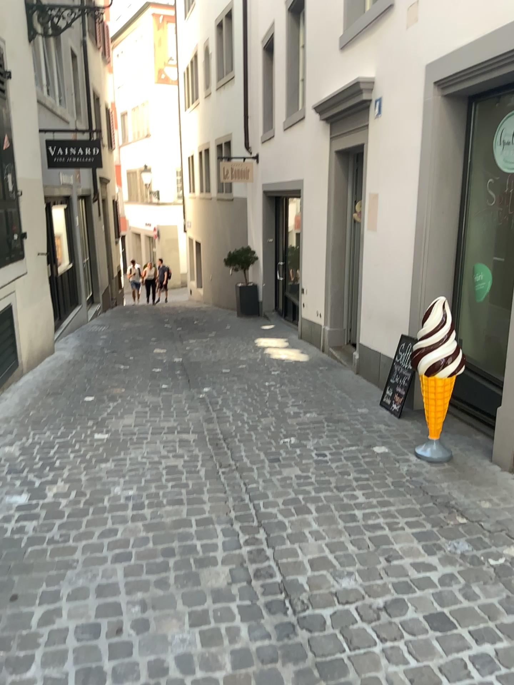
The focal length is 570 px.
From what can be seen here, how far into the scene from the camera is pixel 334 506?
110 inches

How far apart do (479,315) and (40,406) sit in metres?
3.48

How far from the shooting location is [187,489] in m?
3.04

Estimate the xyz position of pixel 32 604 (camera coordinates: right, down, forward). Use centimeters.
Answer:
(-83, 97, 210)

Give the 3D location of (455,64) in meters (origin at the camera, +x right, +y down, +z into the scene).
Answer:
(1.22, -1.71, 3.54)

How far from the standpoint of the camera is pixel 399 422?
4.08m

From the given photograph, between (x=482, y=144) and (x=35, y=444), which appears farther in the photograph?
(x=482, y=144)

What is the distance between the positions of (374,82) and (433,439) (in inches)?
124

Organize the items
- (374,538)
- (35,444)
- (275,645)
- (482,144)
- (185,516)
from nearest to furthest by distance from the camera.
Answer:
(275,645) < (374,538) < (185,516) < (35,444) < (482,144)

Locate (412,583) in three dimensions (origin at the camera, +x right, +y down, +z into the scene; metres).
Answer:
(0.59, 0.92, 2.17)

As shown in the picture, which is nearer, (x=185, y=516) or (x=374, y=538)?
(x=374, y=538)

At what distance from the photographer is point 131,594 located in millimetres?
2143

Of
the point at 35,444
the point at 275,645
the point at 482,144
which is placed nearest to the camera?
the point at 275,645

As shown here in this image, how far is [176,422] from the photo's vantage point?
4234 millimetres

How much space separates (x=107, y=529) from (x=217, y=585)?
0.68 meters

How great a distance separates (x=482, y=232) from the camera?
416 cm

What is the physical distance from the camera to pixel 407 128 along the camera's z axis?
4.38 m

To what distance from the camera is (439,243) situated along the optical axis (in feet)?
13.4

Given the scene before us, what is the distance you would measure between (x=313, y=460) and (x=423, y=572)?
4.11 ft

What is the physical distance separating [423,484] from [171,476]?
137cm

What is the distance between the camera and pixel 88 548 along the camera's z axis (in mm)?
2451

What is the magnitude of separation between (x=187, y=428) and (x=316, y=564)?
1.97 metres
